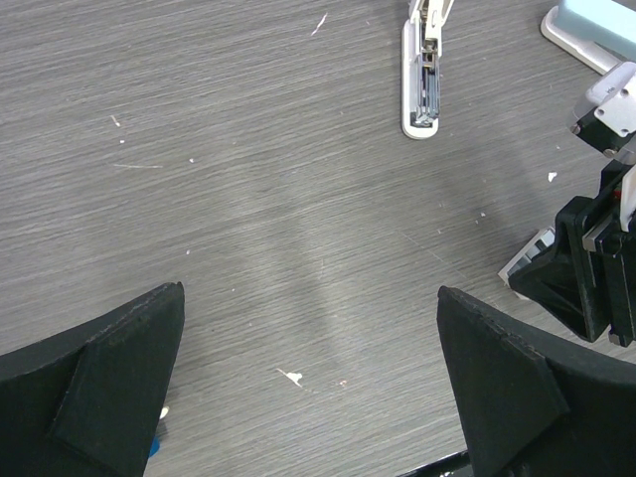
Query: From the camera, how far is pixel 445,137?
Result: About 36.8cm.
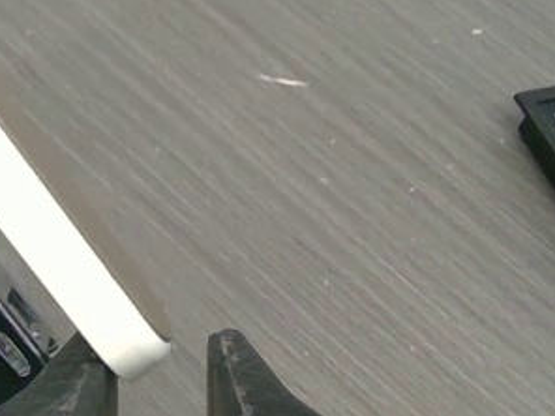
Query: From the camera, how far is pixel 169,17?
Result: About 41.7cm.
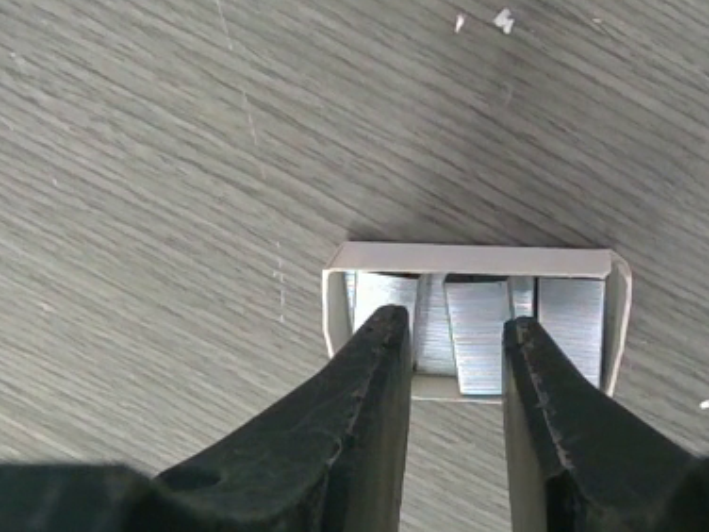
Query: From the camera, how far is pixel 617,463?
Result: About 7.7cm.
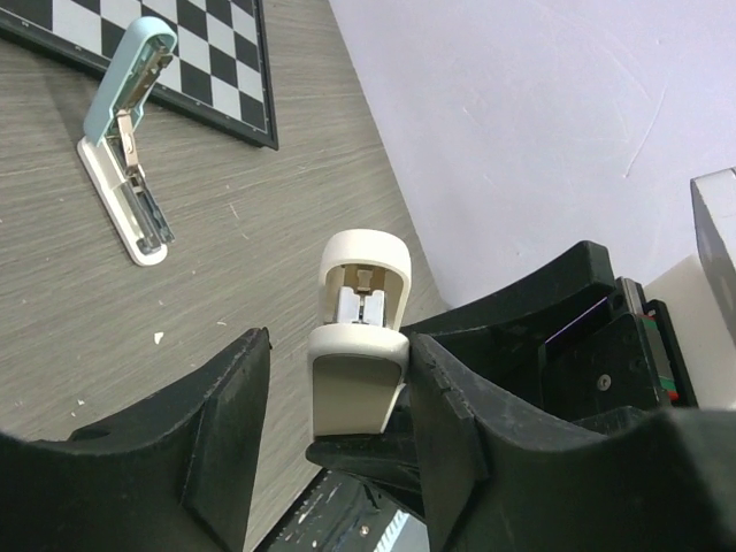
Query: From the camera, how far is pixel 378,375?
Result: About 14.5cm.
